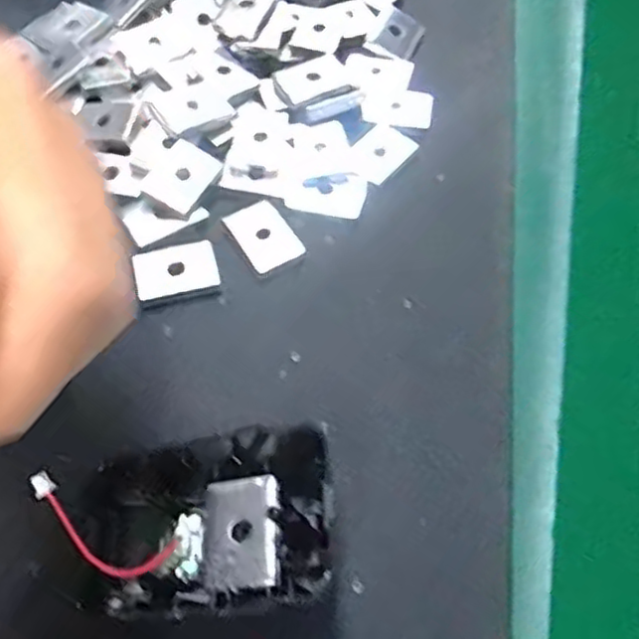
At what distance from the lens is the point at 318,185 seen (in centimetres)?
26.3

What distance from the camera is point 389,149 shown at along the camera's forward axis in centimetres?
27.5

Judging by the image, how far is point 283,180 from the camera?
0.870ft

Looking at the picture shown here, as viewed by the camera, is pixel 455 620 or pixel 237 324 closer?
pixel 455 620

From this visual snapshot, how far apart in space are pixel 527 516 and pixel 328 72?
0.193 m

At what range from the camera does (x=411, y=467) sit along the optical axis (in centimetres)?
21.4

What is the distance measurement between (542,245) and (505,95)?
8.2cm

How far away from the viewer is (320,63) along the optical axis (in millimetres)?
294

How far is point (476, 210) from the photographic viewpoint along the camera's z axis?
26.7 cm

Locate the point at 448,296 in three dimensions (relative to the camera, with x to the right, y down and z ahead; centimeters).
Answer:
(4.6, -0.8, 24.6)

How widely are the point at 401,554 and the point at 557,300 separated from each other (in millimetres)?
108

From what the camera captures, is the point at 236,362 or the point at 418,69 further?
the point at 418,69

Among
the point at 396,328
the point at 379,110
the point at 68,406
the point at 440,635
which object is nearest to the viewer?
the point at 440,635

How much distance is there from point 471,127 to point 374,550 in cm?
17.8

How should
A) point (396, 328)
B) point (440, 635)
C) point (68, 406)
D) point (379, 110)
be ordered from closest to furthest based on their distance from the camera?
point (440, 635), point (68, 406), point (396, 328), point (379, 110)

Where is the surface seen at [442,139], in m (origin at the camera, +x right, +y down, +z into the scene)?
(0.050, -0.073, 0.283)

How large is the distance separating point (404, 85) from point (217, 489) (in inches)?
7.52

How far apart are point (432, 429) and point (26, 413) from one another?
0.130 m

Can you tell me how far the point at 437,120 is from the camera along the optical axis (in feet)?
0.935

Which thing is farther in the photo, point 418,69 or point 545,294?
point 418,69

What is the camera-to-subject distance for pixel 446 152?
28.0 centimetres

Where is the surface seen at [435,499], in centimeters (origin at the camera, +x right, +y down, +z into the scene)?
(3.5, 5.4, 20.9)

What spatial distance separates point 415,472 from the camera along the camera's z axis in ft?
0.700
